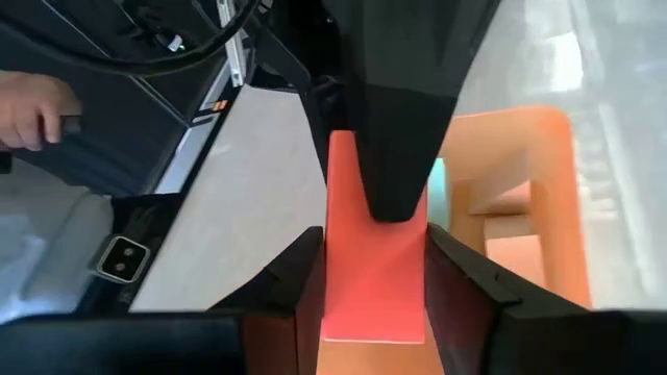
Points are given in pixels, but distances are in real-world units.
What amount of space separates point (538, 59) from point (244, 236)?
0.337 metres

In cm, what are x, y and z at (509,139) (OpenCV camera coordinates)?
(11.7, -3.3, 22.4)

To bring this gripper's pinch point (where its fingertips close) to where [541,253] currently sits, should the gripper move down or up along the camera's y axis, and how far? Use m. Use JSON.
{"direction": "down", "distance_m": 0.021}

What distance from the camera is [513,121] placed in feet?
0.707

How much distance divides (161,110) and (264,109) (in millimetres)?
314

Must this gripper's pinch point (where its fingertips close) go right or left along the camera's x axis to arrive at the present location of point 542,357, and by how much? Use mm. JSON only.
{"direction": "right", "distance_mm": 20}

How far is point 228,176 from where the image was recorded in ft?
1.443

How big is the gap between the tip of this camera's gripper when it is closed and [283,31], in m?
0.085

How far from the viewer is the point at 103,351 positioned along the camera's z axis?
37 mm

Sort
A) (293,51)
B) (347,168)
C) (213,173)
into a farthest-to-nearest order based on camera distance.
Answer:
(213,173), (293,51), (347,168)

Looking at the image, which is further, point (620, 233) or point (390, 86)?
point (620, 233)

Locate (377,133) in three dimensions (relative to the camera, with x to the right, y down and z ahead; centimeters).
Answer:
(1.2, -1.4, 8.9)

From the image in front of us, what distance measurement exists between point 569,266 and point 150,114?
714 mm

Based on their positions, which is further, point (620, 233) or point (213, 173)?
point (213, 173)

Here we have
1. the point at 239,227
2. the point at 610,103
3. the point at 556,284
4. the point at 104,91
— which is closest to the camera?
the point at 556,284

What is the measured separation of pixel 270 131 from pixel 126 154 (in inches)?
14.31

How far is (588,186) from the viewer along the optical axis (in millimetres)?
233

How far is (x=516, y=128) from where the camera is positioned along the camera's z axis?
0.217 m

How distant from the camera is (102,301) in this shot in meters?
0.411

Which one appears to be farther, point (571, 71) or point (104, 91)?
point (104, 91)

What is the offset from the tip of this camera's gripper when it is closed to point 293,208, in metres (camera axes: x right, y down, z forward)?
(-0.050, 0.002, 0.244)

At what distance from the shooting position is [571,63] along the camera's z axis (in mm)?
295

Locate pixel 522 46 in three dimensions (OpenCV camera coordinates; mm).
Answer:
(188, -140, 331)

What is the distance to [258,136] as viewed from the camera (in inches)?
18.02

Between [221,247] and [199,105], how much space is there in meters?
0.396

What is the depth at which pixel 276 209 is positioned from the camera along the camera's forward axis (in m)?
0.363

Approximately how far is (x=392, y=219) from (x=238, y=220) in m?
0.312
